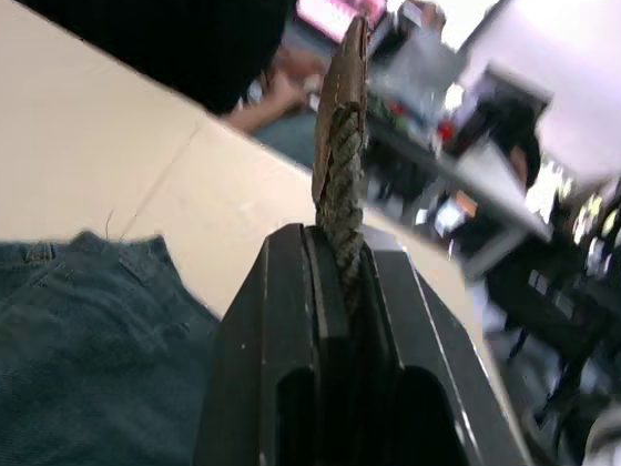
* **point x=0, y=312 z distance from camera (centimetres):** 21
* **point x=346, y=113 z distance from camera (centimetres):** 8
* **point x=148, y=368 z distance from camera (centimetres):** 24
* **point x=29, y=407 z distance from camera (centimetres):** 19
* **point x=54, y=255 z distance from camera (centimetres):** 26
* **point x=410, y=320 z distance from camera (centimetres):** 6
